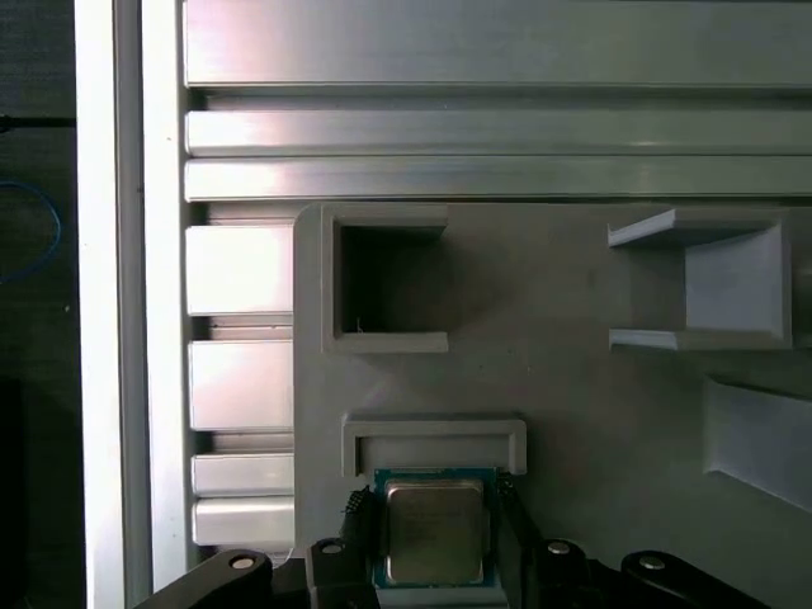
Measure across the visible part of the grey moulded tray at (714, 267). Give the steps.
Real size: about 3.8 cm
Edge pixels: (700, 208), (700, 349)
Size in the image = 349 - 208 = 141 px
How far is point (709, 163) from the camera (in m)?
0.180
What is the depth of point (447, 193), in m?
0.176
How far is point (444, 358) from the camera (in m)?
0.169
